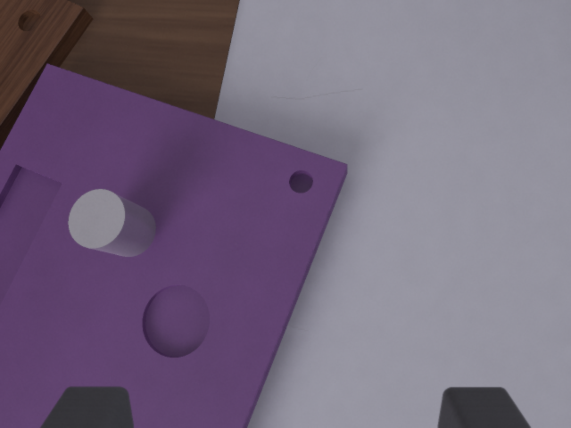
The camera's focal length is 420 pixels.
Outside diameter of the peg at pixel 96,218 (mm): 28 millimeters
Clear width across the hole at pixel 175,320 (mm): 36 millimeters
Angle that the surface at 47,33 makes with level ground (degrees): 0°
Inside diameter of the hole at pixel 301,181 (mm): 13 millimeters
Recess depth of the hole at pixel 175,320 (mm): 4 millimeters
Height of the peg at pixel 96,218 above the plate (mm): 33 millimeters
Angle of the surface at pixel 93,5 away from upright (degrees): 90°
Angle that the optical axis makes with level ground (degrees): 75°
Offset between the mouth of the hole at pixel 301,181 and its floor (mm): 6 millimeters
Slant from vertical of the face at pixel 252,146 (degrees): 90°
